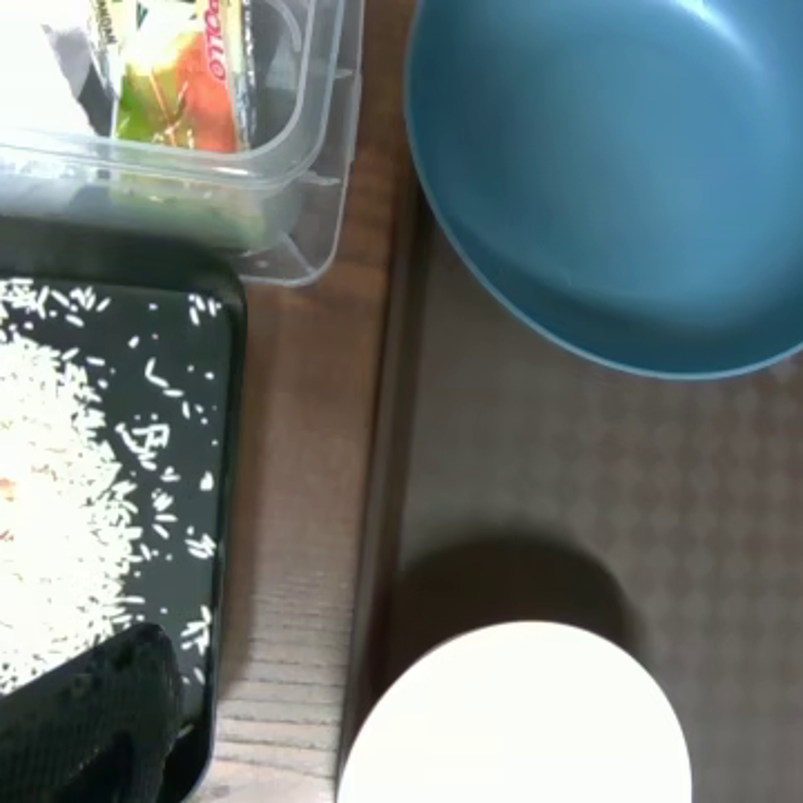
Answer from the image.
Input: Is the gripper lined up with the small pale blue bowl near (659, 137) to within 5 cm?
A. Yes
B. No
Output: B.
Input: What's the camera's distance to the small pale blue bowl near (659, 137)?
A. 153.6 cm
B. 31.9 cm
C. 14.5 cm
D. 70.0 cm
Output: B.
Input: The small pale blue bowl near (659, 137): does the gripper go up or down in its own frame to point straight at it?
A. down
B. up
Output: B.
